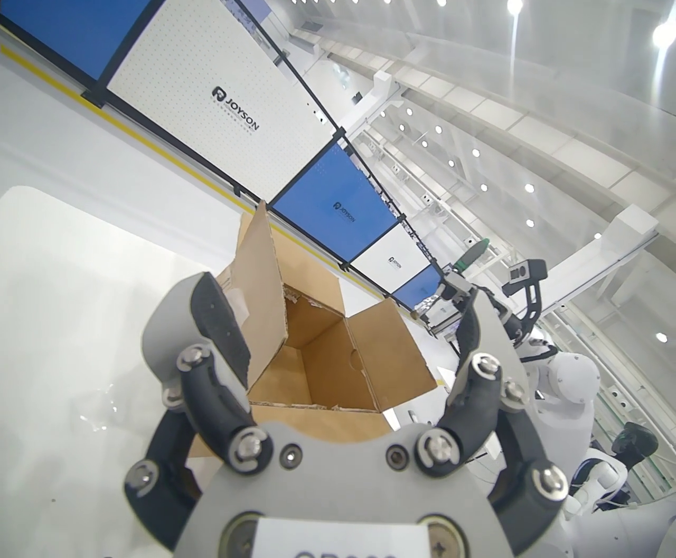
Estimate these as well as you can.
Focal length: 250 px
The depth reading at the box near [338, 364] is 0.6 m.
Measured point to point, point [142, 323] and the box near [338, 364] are 0.4 m apart.
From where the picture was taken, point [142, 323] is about 0.4 m away.
